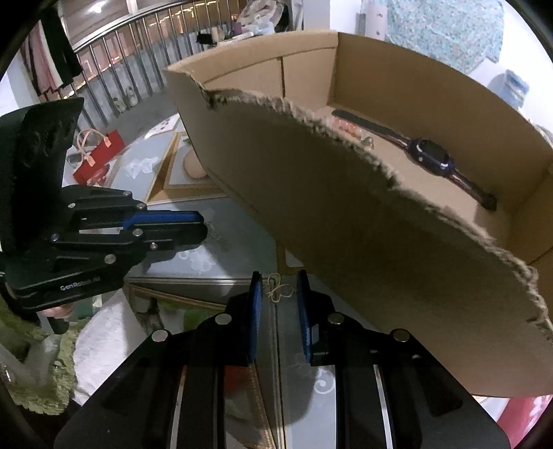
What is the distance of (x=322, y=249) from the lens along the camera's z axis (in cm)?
9.8

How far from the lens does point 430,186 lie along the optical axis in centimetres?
16.9

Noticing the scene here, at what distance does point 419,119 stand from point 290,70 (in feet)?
0.51

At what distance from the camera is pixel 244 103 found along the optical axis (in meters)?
0.06

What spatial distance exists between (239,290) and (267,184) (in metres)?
0.08

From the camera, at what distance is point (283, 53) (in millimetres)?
155

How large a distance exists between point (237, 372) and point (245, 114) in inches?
5.41

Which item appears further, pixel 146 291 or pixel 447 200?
pixel 447 200

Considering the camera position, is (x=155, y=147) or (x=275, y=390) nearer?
(x=275, y=390)

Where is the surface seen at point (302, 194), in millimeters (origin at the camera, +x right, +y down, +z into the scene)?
(7, -12, 76)

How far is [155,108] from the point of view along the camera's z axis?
4.626 ft

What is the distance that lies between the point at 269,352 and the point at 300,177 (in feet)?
0.34

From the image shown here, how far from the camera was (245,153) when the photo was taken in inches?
3.50

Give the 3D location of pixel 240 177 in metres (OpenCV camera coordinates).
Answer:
(-0.025, -0.029, 0.119)

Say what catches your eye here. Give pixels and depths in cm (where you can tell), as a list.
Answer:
- torn cardboard box (328, 207): 6.9 cm
- dark wristwatch (430, 156): 17.3 cm
- red bag (98, 155)

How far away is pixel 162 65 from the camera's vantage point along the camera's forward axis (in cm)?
151.4

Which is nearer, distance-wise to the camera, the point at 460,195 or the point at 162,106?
the point at 460,195

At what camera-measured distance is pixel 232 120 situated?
2.99 inches
